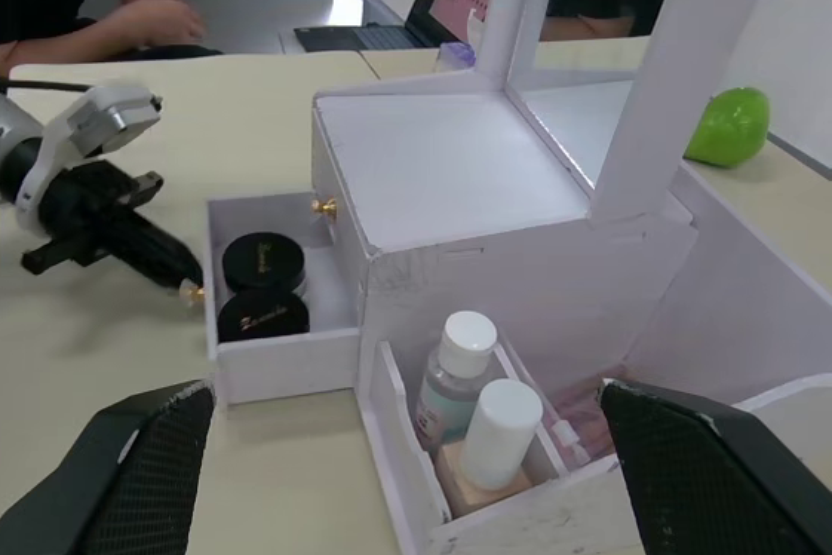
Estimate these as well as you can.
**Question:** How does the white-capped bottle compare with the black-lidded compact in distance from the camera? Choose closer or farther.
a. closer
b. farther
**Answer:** a

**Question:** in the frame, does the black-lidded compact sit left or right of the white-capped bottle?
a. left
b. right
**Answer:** a

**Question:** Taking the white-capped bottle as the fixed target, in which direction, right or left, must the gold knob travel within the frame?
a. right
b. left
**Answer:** a

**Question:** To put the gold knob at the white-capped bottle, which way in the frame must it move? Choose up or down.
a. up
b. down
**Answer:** b

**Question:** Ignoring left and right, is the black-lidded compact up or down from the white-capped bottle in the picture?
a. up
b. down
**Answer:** a

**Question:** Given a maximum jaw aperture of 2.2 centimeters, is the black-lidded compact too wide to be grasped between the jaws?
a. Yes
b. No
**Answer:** a

